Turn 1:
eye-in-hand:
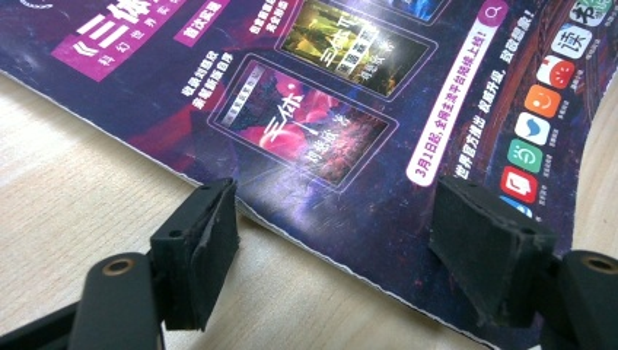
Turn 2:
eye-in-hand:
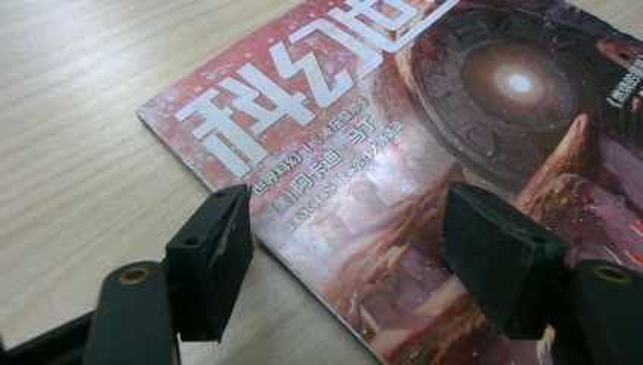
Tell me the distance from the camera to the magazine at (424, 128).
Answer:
~12.4cm
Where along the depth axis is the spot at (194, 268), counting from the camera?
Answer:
~6.4cm
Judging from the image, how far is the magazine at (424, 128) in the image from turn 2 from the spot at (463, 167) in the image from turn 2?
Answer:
~2.1cm
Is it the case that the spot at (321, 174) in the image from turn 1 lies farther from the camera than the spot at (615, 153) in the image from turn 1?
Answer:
no
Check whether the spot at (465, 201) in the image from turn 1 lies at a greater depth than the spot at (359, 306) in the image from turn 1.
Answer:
no
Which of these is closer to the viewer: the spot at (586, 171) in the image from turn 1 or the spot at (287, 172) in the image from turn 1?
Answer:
the spot at (287, 172) in the image from turn 1
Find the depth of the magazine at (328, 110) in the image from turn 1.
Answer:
~11.2cm
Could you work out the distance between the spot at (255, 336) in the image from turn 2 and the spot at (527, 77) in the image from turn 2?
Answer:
~15.0cm
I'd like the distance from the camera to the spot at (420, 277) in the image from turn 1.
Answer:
~8.9cm
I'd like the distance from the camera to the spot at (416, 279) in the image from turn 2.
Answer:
~9.9cm
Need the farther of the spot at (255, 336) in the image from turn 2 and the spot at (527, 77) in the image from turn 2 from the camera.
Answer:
the spot at (527, 77) in the image from turn 2
